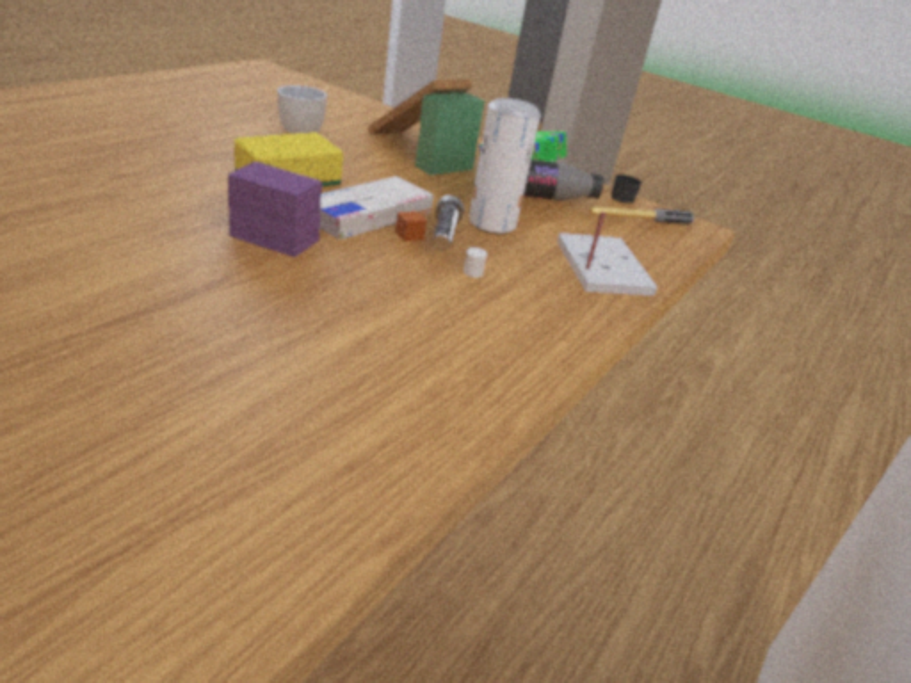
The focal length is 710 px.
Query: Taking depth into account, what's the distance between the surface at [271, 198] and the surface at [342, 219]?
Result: roughly 0.08 metres
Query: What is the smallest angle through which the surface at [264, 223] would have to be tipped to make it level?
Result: roughly 90 degrees
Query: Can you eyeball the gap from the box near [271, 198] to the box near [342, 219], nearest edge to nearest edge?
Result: roughly 0.02 metres
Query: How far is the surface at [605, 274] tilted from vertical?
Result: roughly 89 degrees
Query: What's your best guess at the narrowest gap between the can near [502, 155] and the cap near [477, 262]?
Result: roughly 0.09 metres
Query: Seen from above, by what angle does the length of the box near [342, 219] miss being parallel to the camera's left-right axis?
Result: roughly 48 degrees
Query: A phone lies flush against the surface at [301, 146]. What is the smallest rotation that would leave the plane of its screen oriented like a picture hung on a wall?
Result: roughly 89 degrees
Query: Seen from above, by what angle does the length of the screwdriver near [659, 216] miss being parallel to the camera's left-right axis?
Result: roughly 9 degrees
